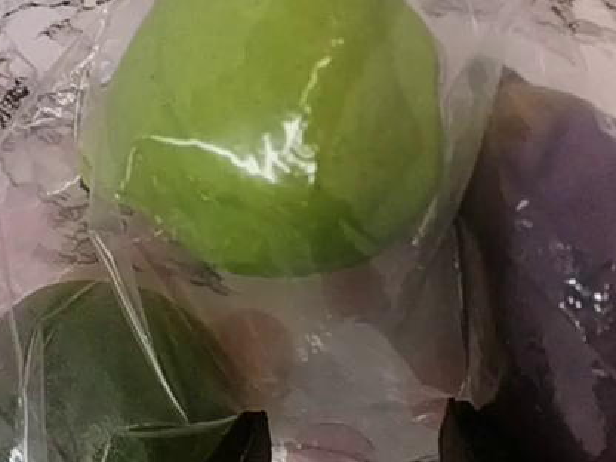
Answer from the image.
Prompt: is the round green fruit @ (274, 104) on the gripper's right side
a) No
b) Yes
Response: a)

